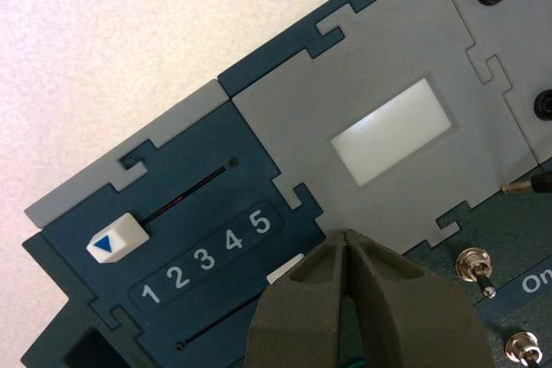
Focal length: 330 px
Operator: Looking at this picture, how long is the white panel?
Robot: The object referred to as the white panel is roughly 4.9 centimetres long.
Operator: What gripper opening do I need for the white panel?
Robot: The width across the white panel works out to 2.4 centimetres.
